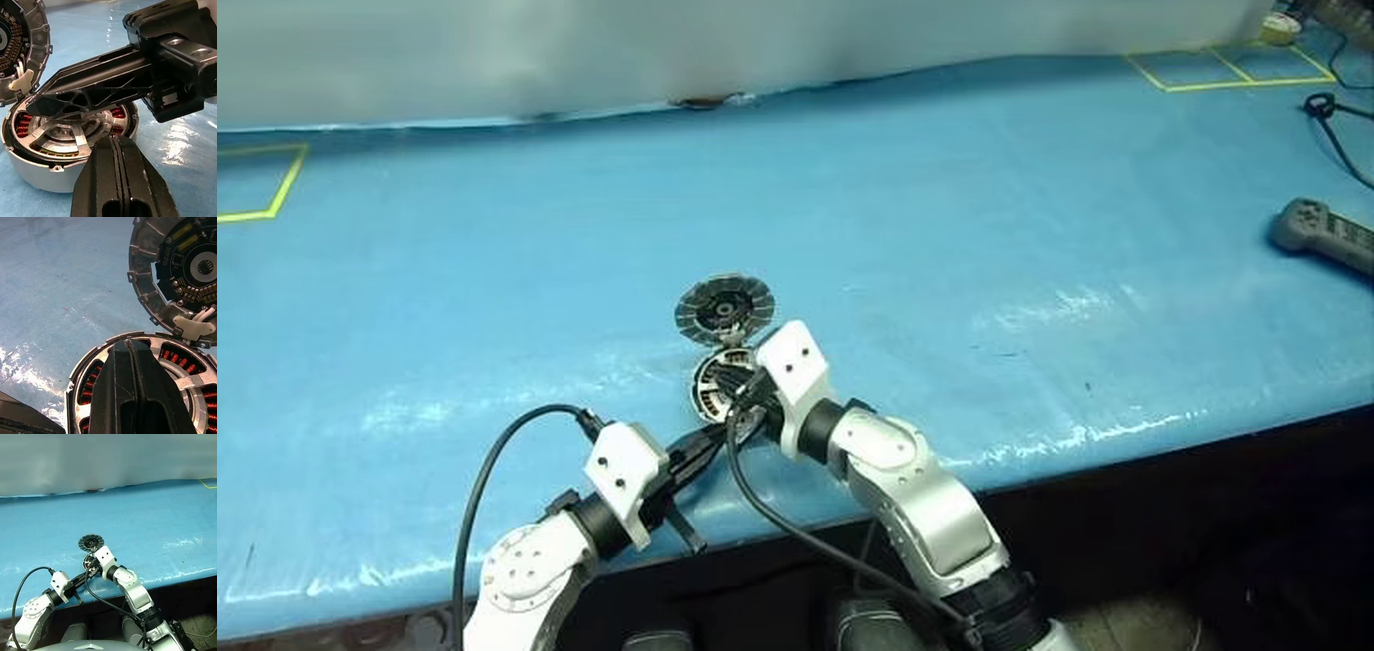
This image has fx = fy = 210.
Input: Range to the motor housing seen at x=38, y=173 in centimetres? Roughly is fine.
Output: around 11 centimeters
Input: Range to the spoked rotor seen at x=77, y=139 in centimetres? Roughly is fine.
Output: around 12 centimeters
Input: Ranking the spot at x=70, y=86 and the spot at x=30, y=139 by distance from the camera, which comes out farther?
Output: the spot at x=30, y=139
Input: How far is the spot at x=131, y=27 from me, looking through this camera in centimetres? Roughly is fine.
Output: around 11 centimeters
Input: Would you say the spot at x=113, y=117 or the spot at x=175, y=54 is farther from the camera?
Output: the spot at x=113, y=117
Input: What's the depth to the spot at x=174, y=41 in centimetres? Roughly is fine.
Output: around 9 centimeters
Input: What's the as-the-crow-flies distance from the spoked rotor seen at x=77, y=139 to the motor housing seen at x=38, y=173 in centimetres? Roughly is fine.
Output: around 3 centimeters
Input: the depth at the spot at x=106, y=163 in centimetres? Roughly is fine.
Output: around 7 centimeters
